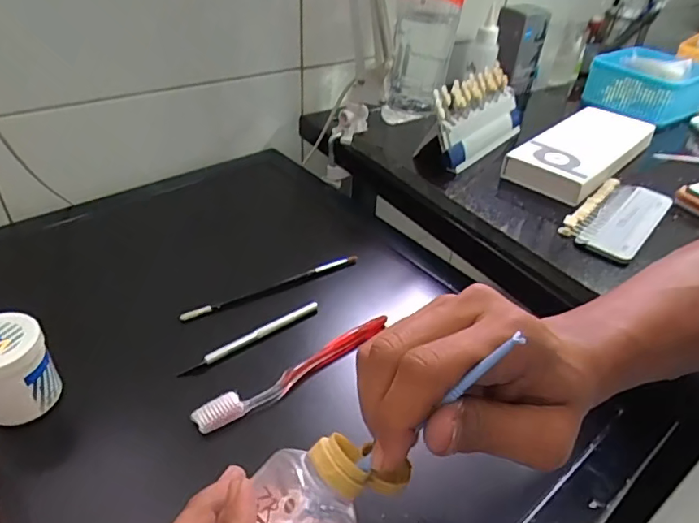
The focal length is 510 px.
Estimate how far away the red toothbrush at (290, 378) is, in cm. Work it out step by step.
Opposite edges: (194, 422), (385, 326)
True span across the view ≈ 18.0 cm
Span in the image = √((385 - 194)² + (422 - 326)²) = 214 px
Distance = focal length · true span / span in the image = 510 · 18.0 / 214 = 42.9 cm
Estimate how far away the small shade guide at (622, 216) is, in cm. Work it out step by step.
Opposite edges: (640, 186), (599, 255)
True span across the view ≈ 8.0 cm
Span in the image = √((640 - 599)² + (255 - 186)²) = 80 px
Distance = focal length · true span / span in the image = 510 · 8.0 / 80 = 51.0 cm
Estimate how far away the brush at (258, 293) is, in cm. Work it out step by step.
Opposite edges: (179, 319), (358, 258)
True span across the view ≈ 19.1 cm
Span in the image = √((358 - 179)² + (319 - 258)²) = 189 px
Distance = focal length · true span / span in the image = 510 · 19.1 / 189 = 51.5 cm
